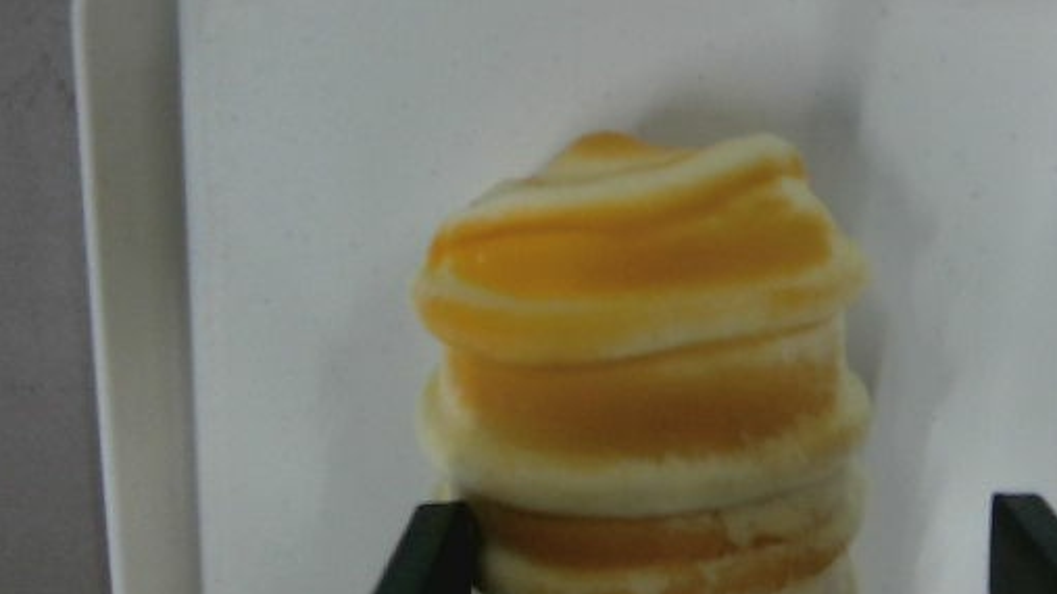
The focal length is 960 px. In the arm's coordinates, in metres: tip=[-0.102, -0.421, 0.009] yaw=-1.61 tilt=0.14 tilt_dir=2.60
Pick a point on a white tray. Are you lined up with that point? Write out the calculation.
White tray: at (1045, 90)
Going straight down, the gripper lands at: (726, 534)
Gap right in the picture ≈ 0.049 m
Gap up in the picture ≈ 0.073 m
Picture right, in the arm's axes = (cos(yaw), sin(yaw)) = (cos(-1.61), sin(-1.61)) = (-0.039, -0.999)
Picture up, in the arm's axes = (-sin(yaw), cos(yaw)) = (0.999, -0.039)
Move = gap right × picture right + gap up × picture up = 0.049 × (-0.039, -0.999) + 0.073 × (0.999, -0.039) = (0.071, -0.052) m
New position = tip + move = (-0.102, -0.421) + (0.071, -0.052) = (-0.031, -0.473) m
Length of the move = √(0.071² + (-0.052)²) = 0.088 m
Lined up (within 0.02 m)? 0.088 ≥ 0.02, so no
